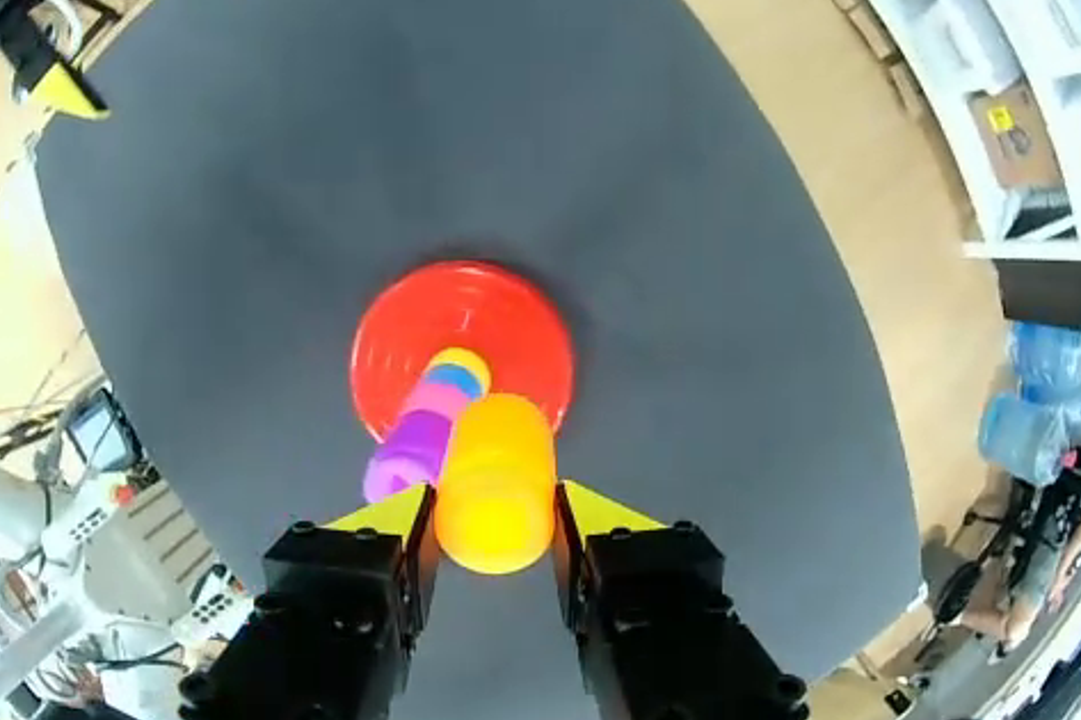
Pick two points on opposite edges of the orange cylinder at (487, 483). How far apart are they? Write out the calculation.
Physical size ~ 2.9 cm
Edge pixels: (439, 483), (554, 483)
Size in the image = 554 - 439 = 115 px
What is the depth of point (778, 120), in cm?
103.5
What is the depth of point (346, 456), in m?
0.39
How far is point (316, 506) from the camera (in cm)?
39.0
